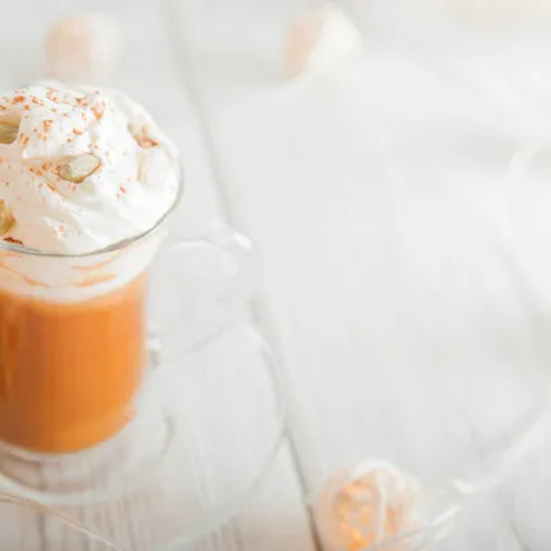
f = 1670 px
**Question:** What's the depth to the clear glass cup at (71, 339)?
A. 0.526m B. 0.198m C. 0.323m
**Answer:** A

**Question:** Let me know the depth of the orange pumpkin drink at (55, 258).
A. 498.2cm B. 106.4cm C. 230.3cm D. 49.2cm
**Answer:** D

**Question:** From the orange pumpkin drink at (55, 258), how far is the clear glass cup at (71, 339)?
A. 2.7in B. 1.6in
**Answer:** B

